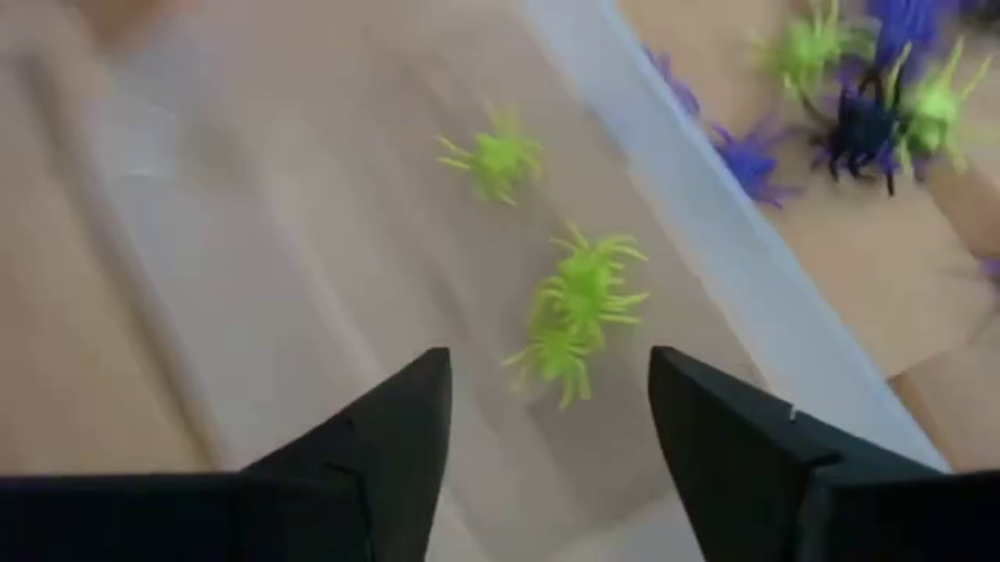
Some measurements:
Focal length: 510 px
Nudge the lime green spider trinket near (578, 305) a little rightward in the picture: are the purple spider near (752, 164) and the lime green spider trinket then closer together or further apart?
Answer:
closer together
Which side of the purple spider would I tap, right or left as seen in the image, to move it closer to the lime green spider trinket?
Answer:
right
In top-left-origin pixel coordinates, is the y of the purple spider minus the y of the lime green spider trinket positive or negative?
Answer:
negative
